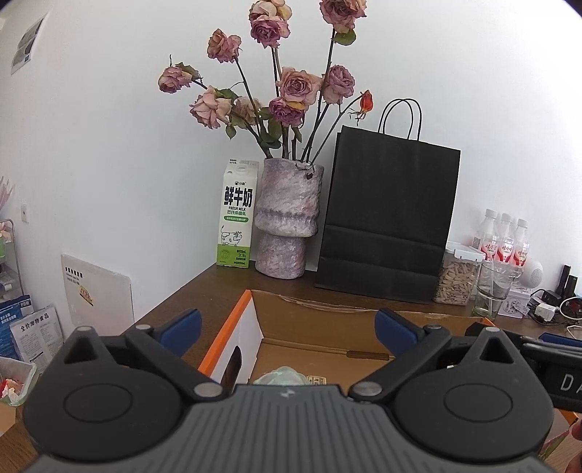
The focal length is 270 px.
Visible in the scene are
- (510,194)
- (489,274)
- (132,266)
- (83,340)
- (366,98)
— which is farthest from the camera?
(132,266)

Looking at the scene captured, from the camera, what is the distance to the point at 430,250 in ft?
1.620

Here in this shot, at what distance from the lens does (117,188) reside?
714mm

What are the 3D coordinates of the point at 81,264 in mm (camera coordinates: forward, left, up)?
(807, 784, -80)

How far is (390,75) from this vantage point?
529 mm

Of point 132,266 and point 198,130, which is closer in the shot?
point 198,130

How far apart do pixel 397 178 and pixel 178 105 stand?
0.584 meters

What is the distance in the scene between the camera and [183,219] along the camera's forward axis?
27.33 inches

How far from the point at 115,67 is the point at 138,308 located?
0.829 meters

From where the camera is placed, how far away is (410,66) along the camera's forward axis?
1.683ft

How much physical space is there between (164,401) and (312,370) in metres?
0.269

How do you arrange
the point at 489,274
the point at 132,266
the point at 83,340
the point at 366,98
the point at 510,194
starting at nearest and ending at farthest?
the point at 83,340 → the point at 366,98 → the point at 489,274 → the point at 510,194 → the point at 132,266

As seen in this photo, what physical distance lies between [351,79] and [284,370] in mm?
453

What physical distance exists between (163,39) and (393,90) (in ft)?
2.233

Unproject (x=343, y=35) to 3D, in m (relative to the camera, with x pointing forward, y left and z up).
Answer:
(0.326, -0.084, 0.323)

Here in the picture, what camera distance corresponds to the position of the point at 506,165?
1.700ft

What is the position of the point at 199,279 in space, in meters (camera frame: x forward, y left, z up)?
(0.501, 0.172, -0.068)

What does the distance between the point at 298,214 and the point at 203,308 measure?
25.0 centimetres

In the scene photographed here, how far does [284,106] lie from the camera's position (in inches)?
15.82

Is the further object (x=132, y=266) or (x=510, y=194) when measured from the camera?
(x=132, y=266)

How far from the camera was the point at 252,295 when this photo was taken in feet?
1.050

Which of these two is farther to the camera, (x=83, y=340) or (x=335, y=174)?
(x=335, y=174)

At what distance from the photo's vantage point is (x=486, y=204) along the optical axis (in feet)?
1.811
